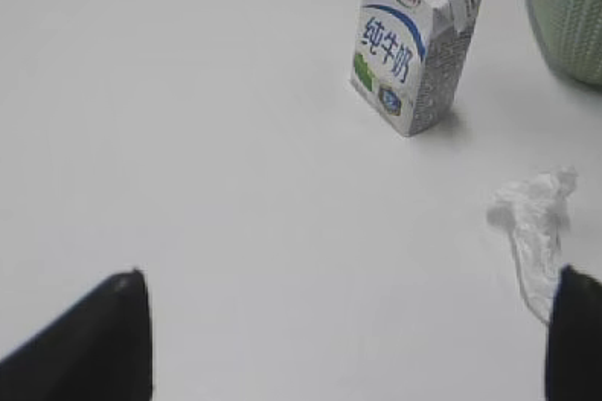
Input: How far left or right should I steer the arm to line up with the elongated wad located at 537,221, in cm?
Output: 11.5 cm right
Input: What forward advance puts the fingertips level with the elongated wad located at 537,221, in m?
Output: 0.294 m
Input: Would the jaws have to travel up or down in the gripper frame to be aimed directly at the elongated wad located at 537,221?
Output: down
